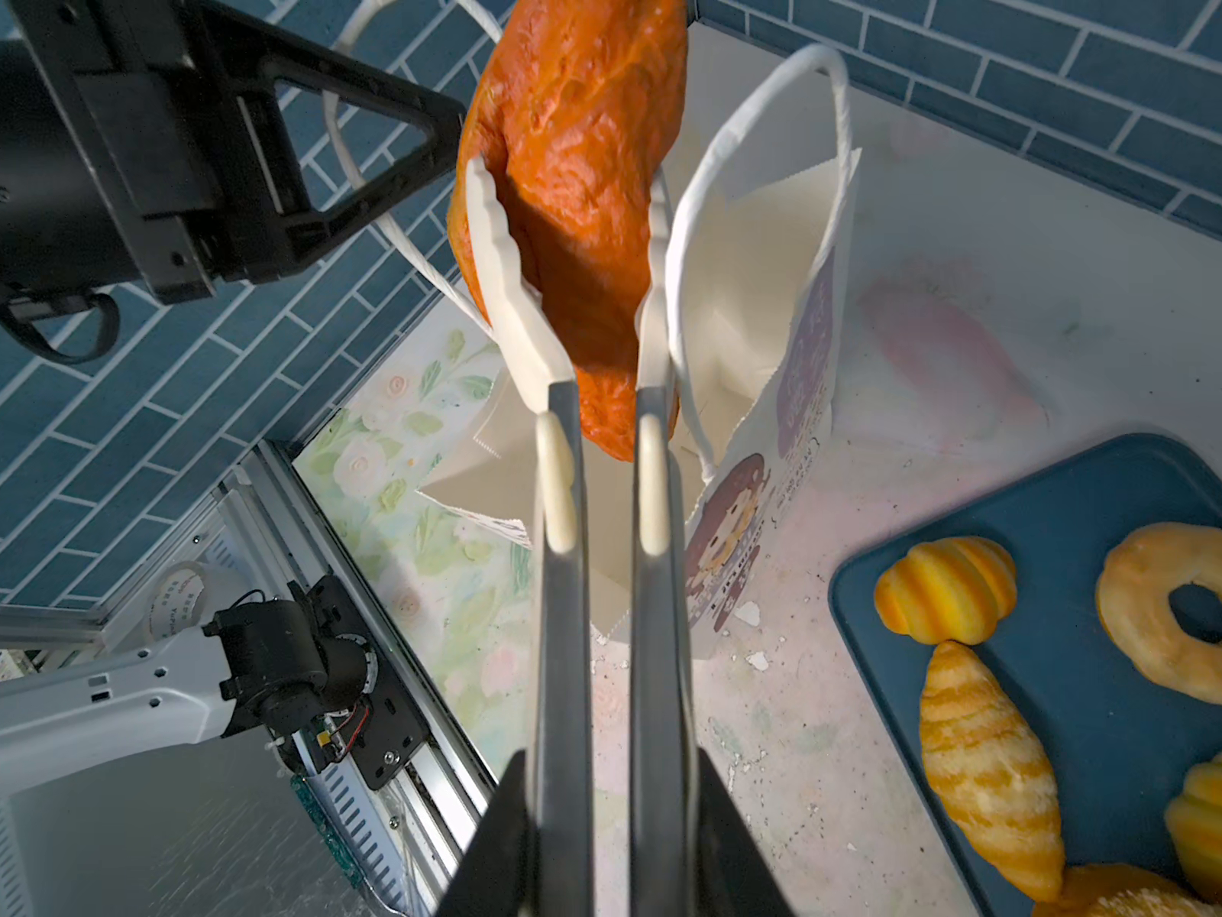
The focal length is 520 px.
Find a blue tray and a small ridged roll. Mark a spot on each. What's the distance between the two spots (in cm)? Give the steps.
Blue tray: pixel (1122, 733), depth ≈ 33.9 cm
Small ridged roll: pixel (990, 772), depth ≈ 31.9 cm
Gap in the image plane ≈ 10.4 cm
Depth gap = 33.9 - 31.9 = 2.0 cm
Total distance = sqrt(gap in the image plane^2 + depth gap^2) = sqrt(10.4^2 + 2.0^2) = 10.6 cm
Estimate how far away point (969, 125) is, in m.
0.494
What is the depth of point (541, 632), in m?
0.080
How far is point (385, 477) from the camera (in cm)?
57.8
